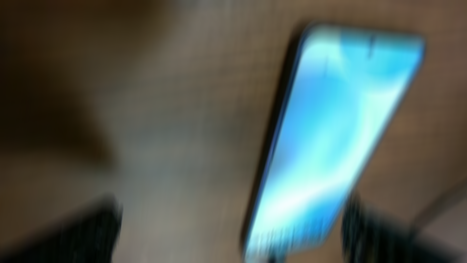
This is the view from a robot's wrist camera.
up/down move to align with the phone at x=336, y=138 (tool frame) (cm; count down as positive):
-1.0
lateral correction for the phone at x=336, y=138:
right
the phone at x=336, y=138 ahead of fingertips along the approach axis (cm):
4.8
